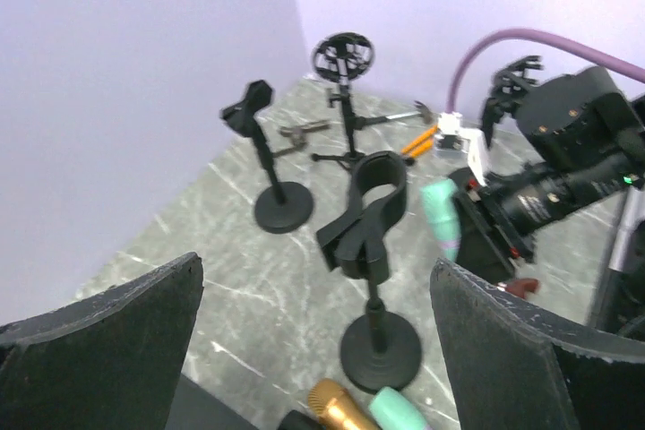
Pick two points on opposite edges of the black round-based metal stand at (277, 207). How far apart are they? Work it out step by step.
Physical span ≈ 10.5 cm
Opposite edges: (253, 207), (313, 207)
Span in pixels = 313 − 253 = 60 px
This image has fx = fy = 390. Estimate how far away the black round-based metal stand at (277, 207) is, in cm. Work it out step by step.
Distance = focal length × physical span / span in pixels = 390 × 10.5 / 60 = 68.2 cm
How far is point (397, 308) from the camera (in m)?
0.549
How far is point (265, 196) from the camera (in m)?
0.697
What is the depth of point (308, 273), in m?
0.605
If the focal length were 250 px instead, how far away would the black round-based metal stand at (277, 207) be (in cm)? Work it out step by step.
Distance = focal length × physical span / span in pixels = 250 × 10.5 / 60 = 43.8 cm
